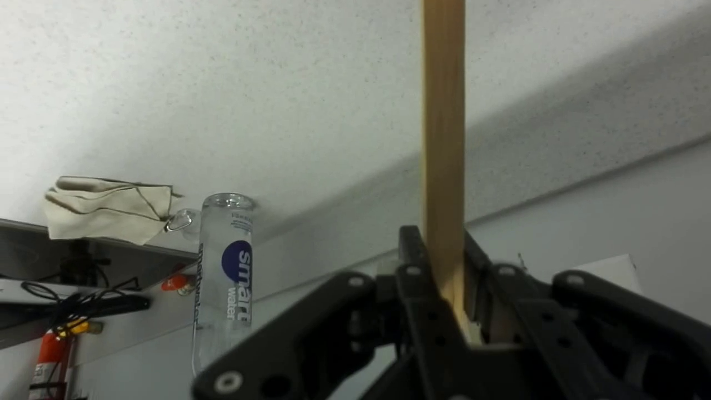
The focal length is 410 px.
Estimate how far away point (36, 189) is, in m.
0.53
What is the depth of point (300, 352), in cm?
9.3
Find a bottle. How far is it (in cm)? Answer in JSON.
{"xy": [225, 257], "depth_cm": 54.2}
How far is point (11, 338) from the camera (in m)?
1.10
